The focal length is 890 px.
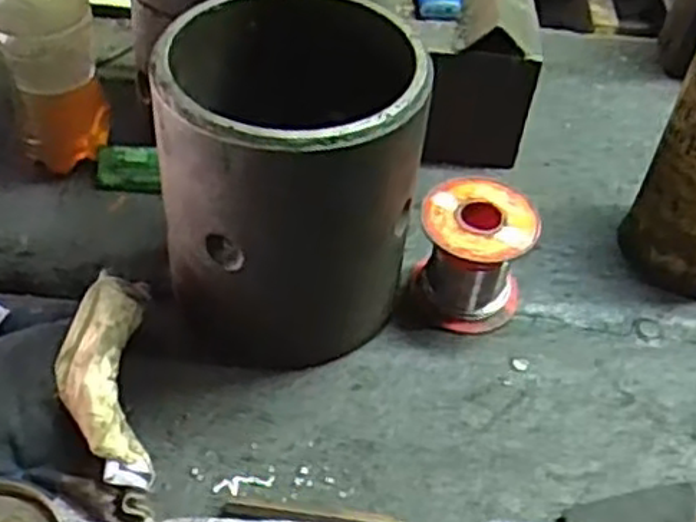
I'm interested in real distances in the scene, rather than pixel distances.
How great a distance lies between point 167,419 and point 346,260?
106mm

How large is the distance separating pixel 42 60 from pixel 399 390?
24.1cm

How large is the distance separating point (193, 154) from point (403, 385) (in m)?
0.150

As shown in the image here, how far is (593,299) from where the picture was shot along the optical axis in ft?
1.496

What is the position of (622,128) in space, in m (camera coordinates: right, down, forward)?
(0.172, -0.084, 0.573)

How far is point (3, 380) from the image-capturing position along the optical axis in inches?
14.23

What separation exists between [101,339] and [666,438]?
24.7 cm

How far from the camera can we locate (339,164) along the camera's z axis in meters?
0.324

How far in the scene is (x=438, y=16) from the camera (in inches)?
19.56

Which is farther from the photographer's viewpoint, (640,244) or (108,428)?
(640,244)

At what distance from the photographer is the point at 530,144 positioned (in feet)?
1.817

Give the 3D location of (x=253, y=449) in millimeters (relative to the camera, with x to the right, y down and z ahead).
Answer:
(-41, 82, 382)

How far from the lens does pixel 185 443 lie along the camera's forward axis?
37.9 cm

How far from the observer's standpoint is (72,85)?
0.451m

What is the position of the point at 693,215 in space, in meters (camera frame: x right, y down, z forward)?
(0.165, -0.022, 0.437)

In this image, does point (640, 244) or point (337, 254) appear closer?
point (337, 254)

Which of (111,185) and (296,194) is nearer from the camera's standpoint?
(296,194)

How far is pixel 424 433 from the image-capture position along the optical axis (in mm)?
391

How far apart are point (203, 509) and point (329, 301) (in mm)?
103

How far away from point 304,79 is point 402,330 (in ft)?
0.420

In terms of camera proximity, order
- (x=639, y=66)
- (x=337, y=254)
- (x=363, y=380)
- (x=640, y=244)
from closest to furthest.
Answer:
(x=337, y=254) < (x=363, y=380) < (x=640, y=244) < (x=639, y=66)

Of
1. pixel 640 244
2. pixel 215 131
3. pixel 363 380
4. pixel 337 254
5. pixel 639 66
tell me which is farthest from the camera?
pixel 639 66

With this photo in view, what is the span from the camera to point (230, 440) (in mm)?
384
